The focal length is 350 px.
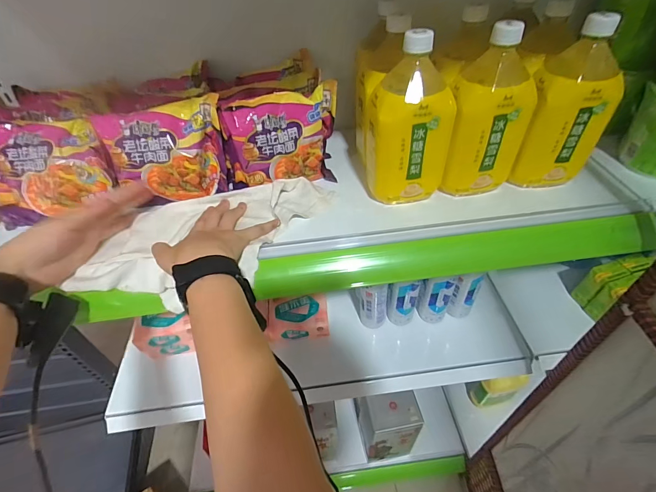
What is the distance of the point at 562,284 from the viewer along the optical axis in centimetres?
84.4

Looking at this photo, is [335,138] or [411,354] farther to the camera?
[411,354]

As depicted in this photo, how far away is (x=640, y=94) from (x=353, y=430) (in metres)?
1.141

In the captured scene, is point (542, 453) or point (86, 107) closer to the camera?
point (86, 107)

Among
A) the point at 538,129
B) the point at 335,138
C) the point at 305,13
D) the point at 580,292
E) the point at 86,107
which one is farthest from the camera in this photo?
the point at 580,292

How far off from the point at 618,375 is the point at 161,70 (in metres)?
0.955

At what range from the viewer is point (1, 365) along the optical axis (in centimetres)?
27.7

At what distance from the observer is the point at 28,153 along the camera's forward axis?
453 mm

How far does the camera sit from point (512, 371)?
739 millimetres

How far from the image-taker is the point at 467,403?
120.3 centimetres

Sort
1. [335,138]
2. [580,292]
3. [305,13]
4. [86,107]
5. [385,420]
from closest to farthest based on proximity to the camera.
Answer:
[86,107], [335,138], [305,13], [580,292], [385,420]

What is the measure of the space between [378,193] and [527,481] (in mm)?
789

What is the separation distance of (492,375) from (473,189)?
495 mm

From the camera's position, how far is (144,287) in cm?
41.3

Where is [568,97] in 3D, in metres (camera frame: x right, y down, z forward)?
(0.269, -0.167, 0.387)

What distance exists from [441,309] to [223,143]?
55.6 centimetres

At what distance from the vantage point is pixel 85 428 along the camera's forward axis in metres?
1.003

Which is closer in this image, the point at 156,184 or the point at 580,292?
the point at 156,184

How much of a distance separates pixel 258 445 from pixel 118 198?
356 mm

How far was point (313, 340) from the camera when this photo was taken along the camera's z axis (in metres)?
0.763

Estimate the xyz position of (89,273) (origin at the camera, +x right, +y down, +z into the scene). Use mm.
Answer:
(-280, 32, 406)

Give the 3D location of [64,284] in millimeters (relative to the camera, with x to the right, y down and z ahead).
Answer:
(-304, 44, 400)

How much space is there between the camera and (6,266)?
339 millimetres
